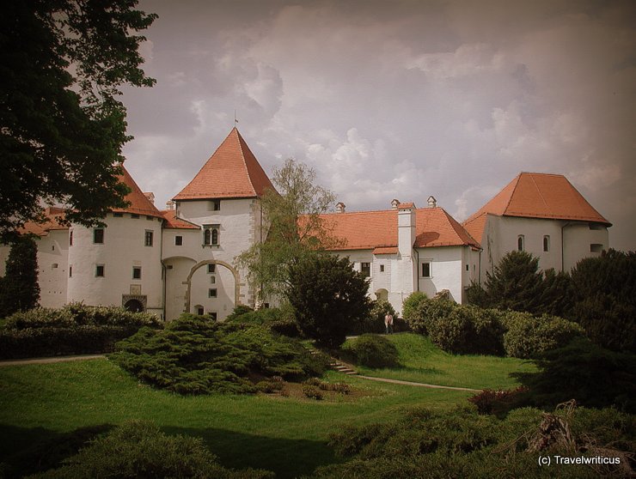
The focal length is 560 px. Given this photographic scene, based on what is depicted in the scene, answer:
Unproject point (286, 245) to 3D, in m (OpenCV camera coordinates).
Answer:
(-1.89, 0.34, 33.97)

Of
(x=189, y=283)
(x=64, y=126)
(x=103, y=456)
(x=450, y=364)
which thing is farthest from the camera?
(x=189, y=283)

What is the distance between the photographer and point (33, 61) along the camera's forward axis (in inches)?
407

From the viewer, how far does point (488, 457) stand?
668 centimetres

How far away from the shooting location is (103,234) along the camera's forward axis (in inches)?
1454

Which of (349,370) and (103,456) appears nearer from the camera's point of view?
(103,456)

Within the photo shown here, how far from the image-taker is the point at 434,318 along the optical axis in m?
32.2

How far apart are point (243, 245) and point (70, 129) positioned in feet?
94.5

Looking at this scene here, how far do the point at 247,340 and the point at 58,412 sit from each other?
834cm

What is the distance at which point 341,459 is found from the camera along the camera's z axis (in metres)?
9.12

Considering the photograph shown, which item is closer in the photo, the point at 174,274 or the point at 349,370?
the point at 349,370

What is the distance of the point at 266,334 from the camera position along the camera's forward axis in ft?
71.7

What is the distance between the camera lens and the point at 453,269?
3838cm

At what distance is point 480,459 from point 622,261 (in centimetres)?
3076

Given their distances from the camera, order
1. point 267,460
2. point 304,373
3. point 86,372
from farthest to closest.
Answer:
1. point 304,373
2. point 86,372
3. point 267,460

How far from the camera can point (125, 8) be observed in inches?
459

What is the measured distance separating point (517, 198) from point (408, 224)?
11179 mm

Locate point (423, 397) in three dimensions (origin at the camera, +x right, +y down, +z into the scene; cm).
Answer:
(329, 492, 1756)

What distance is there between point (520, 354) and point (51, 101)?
2686cm

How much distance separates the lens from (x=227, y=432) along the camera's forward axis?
11773 mm

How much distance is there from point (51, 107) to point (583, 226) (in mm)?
41943

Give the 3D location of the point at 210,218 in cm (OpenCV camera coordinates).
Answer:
(-778, -152, 4056)

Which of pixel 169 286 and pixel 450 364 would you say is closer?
pixel 450 364
